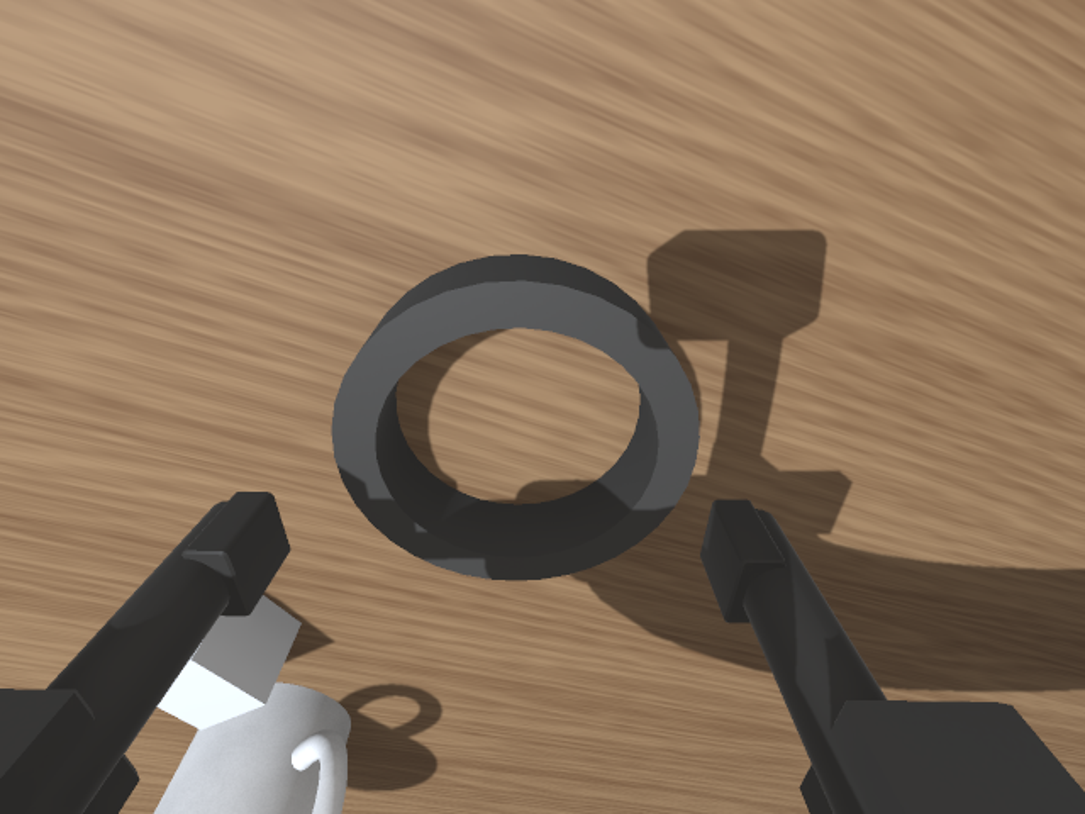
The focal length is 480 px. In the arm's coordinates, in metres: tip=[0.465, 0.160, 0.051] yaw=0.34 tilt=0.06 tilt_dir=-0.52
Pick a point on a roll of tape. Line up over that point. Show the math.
Roll of tape: at (514, 528)
Spot straight below the gripper: (502, 422)
Gap right in the image: about 0.004 m
Gap up in the image: about -0.034 m
Image right, in the arm's axes = (cos(yaw), sin(yaw)) = (cos(0.34), sin(0.34)) = (0.943, 0.333)
Image up, in the arm's axes = (-sin(yaw), cos(yaw)) = (-0.333, 0.943)
Move = gap right * image right + gap up * image up = 0.004 * (0.943, 0.333) + (-0.034) * (-0.333, 0.943) = (0.015, -0.031) m
New position = tip + move = (0.465, 0.160) + (0.015, -0.031) = (0.480, 0.129) m
Length of the move = sqrt(0.015^2 + (-0.031)^2) = 0.034 m
Lined up before the move (within 0.02 m)? 0.034 >= 0.02, so no
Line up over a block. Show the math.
Block: at (233, 667)
Spot straight below the gripper: (502, 422)
Gap right in the image: about -0.095 m
Gap up in the image: about -0.084 m
Image right, in the arm's axes = (cos(yaw), sin(yaw)) = (cos(0.34), sin(0.34)) = (0.943, 0.333)
Image up, in the arm's axes = (-sin(yaw), cos(yaw)) = (-0.333, 0.943)
Move = gap right * image right + gap up * image up = -0.095 * (0.943, 0.333) + (-0.084) * (-0.333, 0.943) = (-0.062, -0.111) m
New position = tip + move = (0.465, 0.160) + (-0.062, -0.111) = (0.403, 0.049) m
Length of the move = sqrt((-0.062)^2 + (-0.111)^2) = 0.127 m
Lined up before the move (within 0.02 m)? 0.127 >= 0.02, so no
